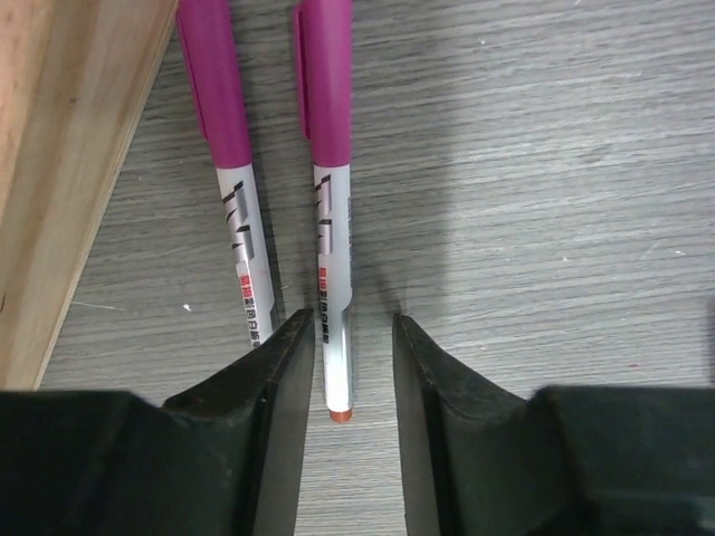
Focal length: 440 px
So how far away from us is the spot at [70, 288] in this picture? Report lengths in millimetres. 147 mm
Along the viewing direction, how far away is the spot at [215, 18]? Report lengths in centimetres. 10.2 cm
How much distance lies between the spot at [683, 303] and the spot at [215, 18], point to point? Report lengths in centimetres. 16.7 cm
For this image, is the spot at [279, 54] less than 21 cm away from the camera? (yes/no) yes
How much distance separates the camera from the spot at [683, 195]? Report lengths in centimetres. 13.0 cm
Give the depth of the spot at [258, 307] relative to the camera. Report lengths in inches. 5.6 in
